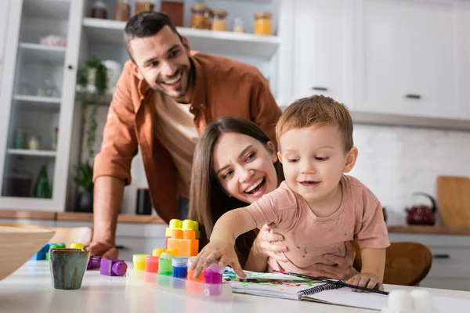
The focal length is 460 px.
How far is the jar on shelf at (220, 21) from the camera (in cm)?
324.1
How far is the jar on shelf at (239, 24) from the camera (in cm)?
326.6
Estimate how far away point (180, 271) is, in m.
0.79
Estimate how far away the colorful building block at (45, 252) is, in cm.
128.7
